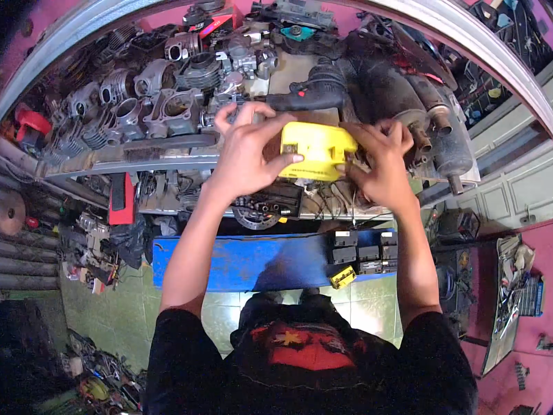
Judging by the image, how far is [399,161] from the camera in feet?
0.868

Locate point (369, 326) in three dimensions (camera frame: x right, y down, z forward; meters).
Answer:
(0.678, 0.896, 1.305)

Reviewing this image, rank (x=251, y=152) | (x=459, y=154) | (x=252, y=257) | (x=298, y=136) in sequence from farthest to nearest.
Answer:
(x=252, y=257) > (x=459, y=154) > (x=298, y=136) > (x=251, y=152)

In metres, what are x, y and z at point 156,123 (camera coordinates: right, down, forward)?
(-0.268, -0.183, 0.394)

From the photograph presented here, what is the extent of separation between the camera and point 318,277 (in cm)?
99.7

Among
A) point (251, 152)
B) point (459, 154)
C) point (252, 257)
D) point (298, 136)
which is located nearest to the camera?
point (251, 152)

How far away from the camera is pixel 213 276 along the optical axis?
0.979m

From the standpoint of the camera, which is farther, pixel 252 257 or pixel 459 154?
pixel 252 257

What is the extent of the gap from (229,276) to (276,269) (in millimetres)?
225

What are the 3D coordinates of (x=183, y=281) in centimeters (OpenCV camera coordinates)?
(-15.3, 11.8, 30.8)

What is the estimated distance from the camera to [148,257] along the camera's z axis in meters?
1.264

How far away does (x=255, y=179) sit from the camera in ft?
0.948

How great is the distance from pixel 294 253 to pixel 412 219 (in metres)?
0.736

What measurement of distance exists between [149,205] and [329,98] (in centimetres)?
101.4

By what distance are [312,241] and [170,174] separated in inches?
27.79

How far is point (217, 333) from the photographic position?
1283 millimetres

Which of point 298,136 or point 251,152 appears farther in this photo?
point 298,136

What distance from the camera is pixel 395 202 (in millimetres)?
275

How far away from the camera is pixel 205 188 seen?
1.023 feet

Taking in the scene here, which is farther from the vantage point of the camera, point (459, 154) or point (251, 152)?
point (459, 154)

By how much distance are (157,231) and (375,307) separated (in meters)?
1.646

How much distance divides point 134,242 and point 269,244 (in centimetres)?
90.4

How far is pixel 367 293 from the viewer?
1.406 meters
